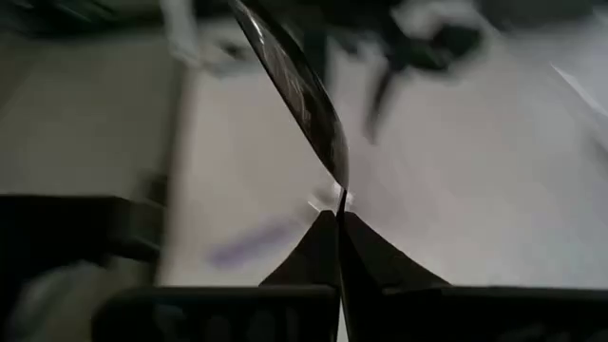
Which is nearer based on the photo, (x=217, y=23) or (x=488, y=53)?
(x=488, y=53)

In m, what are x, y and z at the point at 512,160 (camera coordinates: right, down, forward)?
(0.246, -0.016, 0.366)

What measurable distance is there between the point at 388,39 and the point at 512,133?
249mm

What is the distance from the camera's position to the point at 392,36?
245mm

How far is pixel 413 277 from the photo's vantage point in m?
0.06

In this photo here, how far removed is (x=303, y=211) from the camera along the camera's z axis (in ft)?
1.12

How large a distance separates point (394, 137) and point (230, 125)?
22.1cm

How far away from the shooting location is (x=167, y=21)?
1.892ft

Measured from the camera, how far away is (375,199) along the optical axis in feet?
1.14

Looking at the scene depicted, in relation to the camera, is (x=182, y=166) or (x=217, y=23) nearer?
(x=182, y=166)

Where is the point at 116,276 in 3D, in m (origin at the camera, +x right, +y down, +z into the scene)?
(-0.196, 0.106, 0.310)

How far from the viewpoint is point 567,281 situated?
0.938 ft

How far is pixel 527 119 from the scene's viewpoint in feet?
1.31

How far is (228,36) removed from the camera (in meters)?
0.54

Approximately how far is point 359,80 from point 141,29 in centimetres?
43.1

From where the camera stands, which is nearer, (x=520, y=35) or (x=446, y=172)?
(x=446, y=172)

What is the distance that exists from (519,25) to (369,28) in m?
0.40

